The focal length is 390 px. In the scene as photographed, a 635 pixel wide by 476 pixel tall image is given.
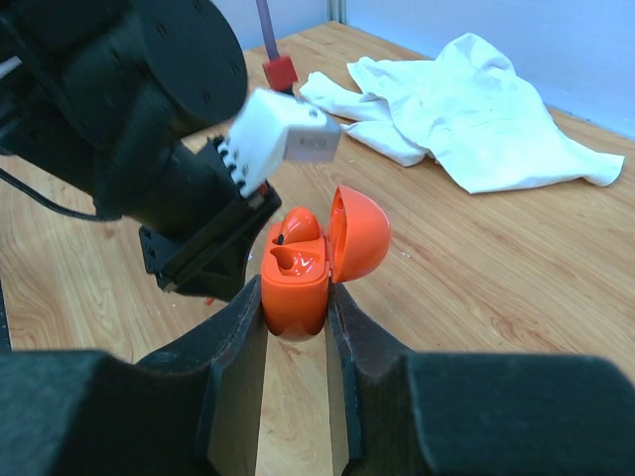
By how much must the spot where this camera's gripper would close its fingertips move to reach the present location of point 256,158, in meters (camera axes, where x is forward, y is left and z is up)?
(0.086, 0.029, 0.067)

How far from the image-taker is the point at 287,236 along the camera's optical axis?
0.129 m

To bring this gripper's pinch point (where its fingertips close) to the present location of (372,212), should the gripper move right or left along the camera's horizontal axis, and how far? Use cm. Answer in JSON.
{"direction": "right", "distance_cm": 2.3}

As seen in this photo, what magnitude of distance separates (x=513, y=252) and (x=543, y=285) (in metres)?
0.042

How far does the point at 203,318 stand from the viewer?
0.354m

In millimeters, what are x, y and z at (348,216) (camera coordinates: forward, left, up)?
(108, -10, 5)

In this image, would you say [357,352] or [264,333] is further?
[264,333]

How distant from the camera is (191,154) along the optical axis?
0.239 metres

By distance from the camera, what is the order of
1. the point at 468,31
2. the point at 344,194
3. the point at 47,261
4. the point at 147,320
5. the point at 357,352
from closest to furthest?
the point at 357,352
the point at 344,194
the point at 147,320
the point at 47,261
the point at 468,31

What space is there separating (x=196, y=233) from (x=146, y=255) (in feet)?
0.161

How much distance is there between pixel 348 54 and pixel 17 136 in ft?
2.165

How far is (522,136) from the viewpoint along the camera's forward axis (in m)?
0.464

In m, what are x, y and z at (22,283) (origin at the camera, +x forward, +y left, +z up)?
(0.400, 0.306, -0.050)

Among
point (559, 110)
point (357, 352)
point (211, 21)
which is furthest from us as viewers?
point (559, 110)

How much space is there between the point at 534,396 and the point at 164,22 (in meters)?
0.158

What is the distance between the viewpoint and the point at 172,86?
13.9 centimetres

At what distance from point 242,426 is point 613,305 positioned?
36.8cm

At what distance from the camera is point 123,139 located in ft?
0.523

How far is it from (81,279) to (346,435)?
1.356 feet

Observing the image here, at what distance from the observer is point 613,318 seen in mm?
323

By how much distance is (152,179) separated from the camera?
0.209 metres

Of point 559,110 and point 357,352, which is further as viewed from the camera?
point 559,110

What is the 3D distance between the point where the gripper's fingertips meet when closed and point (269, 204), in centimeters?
11.4

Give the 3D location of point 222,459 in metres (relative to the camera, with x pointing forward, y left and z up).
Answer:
(0.071, 0.017, -0.042)

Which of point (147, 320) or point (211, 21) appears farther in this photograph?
point (147, 320)

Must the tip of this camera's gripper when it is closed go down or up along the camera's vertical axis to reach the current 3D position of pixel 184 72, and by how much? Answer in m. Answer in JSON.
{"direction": "up", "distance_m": 0.081}

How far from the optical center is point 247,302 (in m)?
0.114
